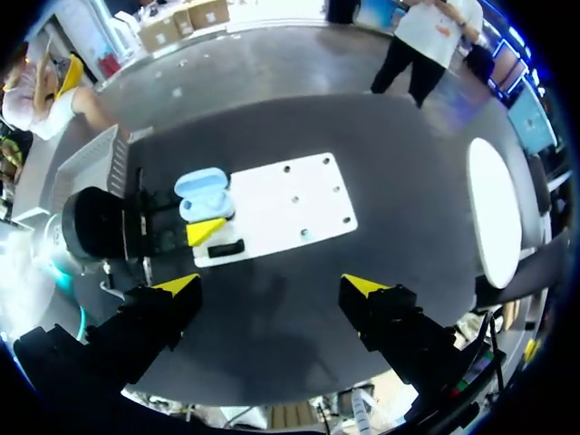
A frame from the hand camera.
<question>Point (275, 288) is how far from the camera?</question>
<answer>Approximately 0.305 m</answer>
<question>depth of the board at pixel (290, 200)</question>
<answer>Approximately 0.337 m</answer>
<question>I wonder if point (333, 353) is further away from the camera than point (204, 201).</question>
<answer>Yes</answer>
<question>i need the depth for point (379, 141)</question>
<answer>Approximately 0.376 m</answer>
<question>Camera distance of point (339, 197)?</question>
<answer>Approximately 0.338 m</answer>
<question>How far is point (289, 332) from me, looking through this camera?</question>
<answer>Approximately 0.286 m</answer>
